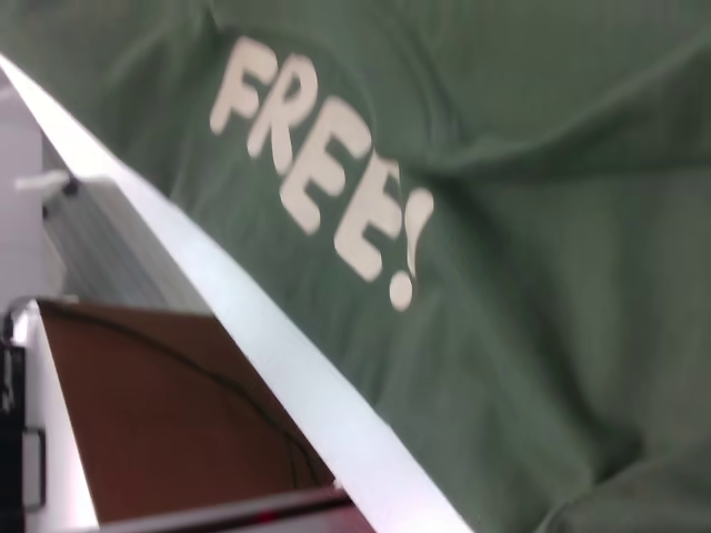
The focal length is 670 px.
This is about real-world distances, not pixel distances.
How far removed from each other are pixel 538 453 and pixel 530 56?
138mm

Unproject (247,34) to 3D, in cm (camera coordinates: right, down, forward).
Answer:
(-6.0, -12.2, 35.2)

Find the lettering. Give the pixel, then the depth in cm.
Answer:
(302, 205), 31.3 cm

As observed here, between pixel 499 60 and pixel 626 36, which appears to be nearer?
pixel 626 36

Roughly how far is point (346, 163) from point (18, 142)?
2.078 meters

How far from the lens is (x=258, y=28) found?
346mm

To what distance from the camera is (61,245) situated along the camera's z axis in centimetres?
216.3

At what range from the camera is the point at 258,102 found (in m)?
0.340

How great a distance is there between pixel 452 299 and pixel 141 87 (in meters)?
0.258

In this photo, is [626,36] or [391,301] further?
[391,301]

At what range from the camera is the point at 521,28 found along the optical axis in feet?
0.798

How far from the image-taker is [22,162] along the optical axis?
6.837 ft

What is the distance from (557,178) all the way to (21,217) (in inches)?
88.90

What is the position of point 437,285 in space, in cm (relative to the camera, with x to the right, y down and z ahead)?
(2.9, 0.7, 25.8)

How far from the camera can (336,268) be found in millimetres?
296

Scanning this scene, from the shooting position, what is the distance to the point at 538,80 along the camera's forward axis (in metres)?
0.237

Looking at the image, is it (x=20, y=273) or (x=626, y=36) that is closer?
(x=626, y=36)

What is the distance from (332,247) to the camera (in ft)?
0.977
